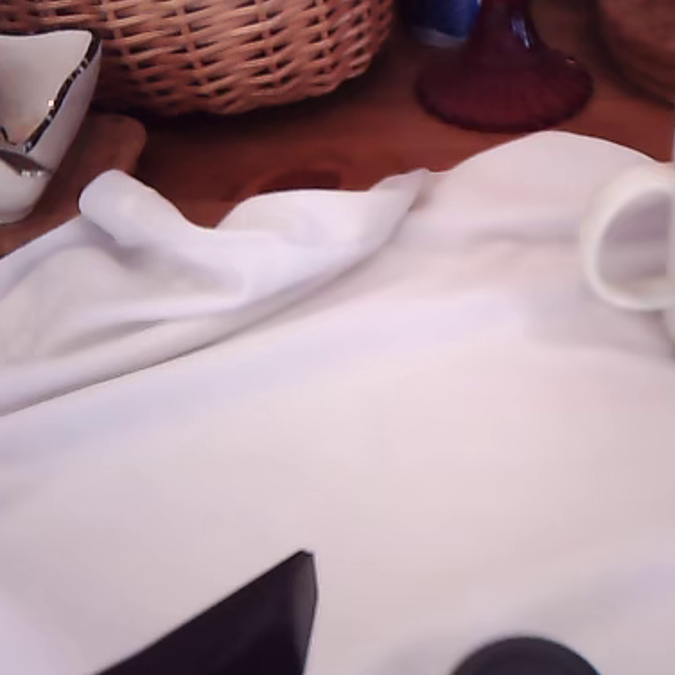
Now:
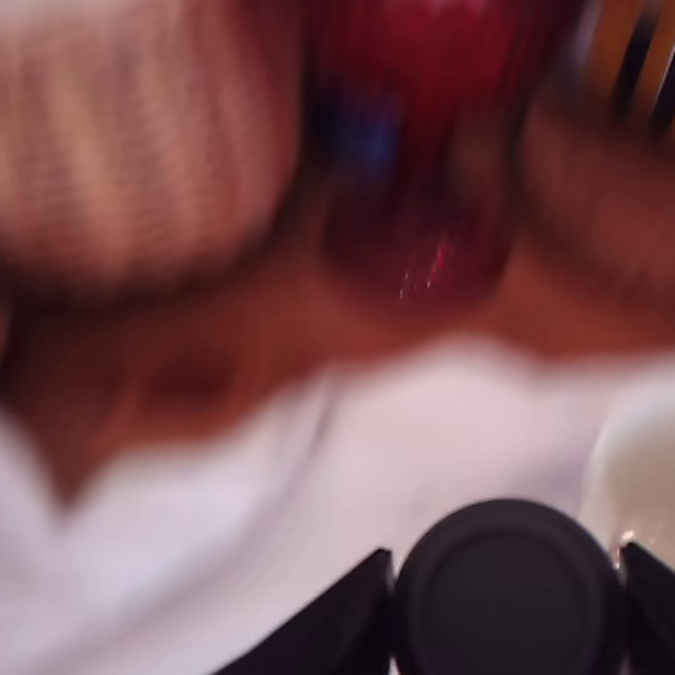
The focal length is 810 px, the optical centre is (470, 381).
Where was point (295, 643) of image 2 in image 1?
on the gripper
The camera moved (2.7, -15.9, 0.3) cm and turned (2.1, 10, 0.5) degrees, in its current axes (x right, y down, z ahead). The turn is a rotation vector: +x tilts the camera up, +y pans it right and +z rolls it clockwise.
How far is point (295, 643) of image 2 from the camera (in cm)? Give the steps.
In image 1: it moves with the camera, so can't triangulate
Depth ≈ 9.8 cm
